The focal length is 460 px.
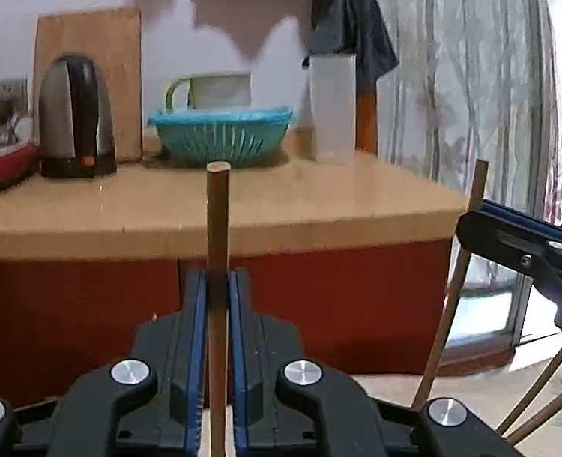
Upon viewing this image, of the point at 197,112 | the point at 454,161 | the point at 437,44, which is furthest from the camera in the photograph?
the point at 454,161

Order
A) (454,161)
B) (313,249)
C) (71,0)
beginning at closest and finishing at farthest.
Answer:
(313,249) < (71,0) < (454,161)

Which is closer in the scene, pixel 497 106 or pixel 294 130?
pixel 294 130

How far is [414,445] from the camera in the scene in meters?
0.075

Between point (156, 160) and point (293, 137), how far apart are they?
0.337m

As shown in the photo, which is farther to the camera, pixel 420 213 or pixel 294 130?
pixel 294 130

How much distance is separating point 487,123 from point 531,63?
0.926ft

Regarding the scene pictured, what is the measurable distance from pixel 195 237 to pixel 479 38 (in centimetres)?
126.0

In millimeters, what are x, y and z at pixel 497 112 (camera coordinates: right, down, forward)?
(736, -363, 1396)

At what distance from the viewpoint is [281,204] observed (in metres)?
0.622

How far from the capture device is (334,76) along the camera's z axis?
2.764 feet

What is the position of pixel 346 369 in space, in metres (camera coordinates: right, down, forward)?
(0.098, 0.206, 0.648)

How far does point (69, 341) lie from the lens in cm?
55.7

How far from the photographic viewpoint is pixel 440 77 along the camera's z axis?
4.391 ft

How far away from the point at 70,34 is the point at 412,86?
0.984m

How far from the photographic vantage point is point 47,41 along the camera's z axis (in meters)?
0.902

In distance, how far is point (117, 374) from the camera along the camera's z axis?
78 mm

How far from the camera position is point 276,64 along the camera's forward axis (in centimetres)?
104.6

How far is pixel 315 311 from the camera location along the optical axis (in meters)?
0.603

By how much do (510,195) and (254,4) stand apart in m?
1.075

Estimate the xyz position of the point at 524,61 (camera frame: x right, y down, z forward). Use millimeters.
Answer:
(853, -531, 1352)

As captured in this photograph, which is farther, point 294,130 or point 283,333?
point 294,130

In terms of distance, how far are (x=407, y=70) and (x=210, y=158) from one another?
784 millimetres
